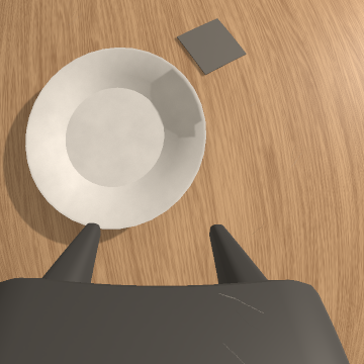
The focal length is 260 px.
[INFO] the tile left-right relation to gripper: right
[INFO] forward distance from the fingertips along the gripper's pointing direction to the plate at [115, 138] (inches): 6.6
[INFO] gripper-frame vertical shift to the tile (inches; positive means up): 3.0
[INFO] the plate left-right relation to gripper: left
